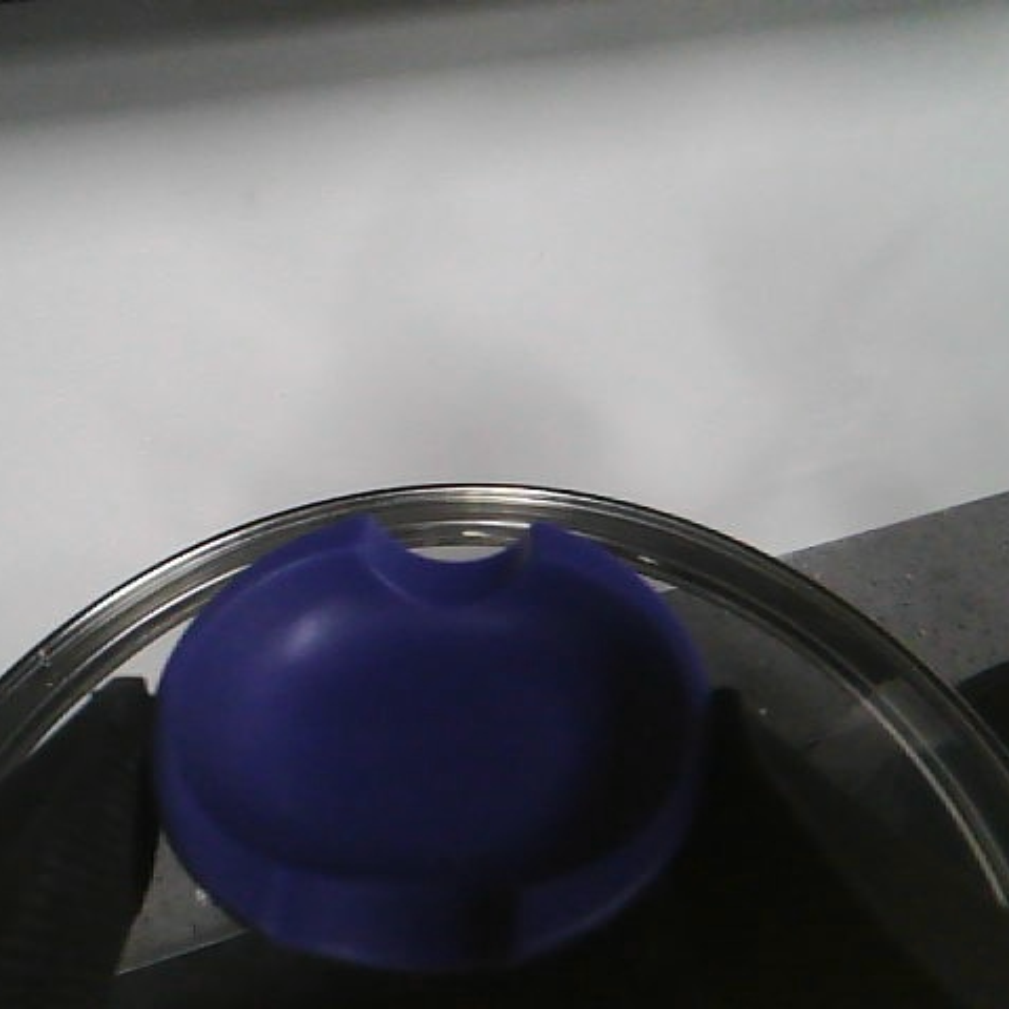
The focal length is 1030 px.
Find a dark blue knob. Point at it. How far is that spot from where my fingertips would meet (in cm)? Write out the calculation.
Where the fingertips would meet: pixel (420, 757), depth ≈ 11.6 cm
Dark blue knob: pixel (429, 762), depth ≈ 11.8 cm
Ahead = object depth - fingertip depth = 11.8 - 11.6 = 0.2 cm
Right of the fingertips ≈ 0.1 cm
Down from the fingertips ≈ 0.1 cm
Straight-line distance = √(ahead² + right² + down²) = √(0.2² + 0.1² + 0.1²) = 0.2 cm
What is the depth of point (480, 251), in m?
0.369
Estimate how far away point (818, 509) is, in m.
0.526
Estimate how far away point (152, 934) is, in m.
0.367
